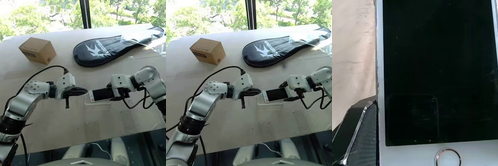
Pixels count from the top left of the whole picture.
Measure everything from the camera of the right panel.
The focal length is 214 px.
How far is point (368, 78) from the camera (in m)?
0.144
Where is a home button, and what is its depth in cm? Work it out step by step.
Location: (447, 161)
Edges: (435, 162), (461, 162)
Apparent size = 461 - 435 = 26 px
Actual size ~ 1.0 cm
Depth = focal length * actual size / apparent size = 214 * 1.0 / 26 = 8.2 cm
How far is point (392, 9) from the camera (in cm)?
9.4
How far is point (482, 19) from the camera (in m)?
0.098
